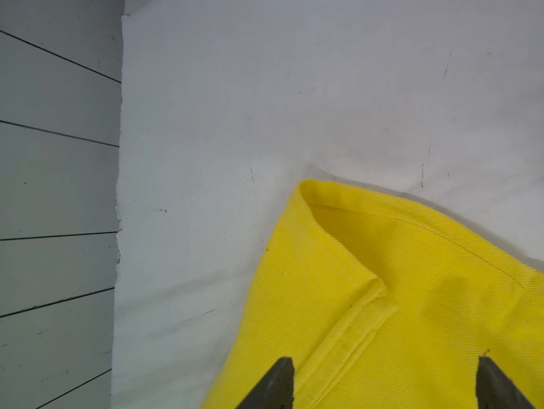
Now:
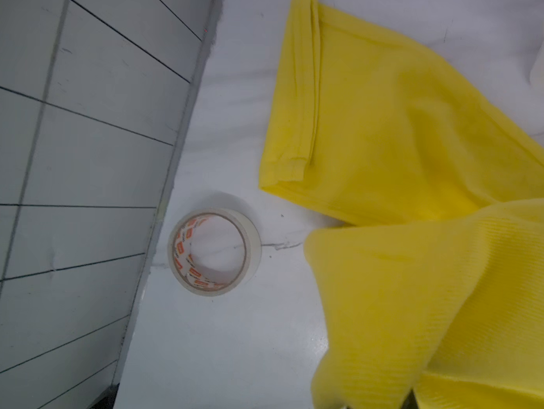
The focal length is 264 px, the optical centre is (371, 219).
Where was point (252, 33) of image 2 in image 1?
[160, 245]
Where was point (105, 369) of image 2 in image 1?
out of view
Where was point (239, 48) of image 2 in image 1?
[149, 267]
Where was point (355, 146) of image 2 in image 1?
[320, 387]
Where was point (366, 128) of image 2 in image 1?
[331, 361]
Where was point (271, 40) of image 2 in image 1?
[184, 250]
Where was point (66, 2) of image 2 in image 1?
out of view
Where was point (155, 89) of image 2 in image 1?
[71, 328]
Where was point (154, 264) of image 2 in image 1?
out of view
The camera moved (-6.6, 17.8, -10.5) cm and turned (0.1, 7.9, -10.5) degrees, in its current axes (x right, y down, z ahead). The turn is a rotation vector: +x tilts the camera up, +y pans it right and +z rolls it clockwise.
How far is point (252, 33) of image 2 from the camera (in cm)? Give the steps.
In image 1: (160, 245)
Lens distortion: small, but non-square pixels can throw off triangulation
Depth by eye ~ 29.1 cm
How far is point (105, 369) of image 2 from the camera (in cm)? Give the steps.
In image 1: out of view, so can't triangulate
Depth by eye ~ 33.8 cm
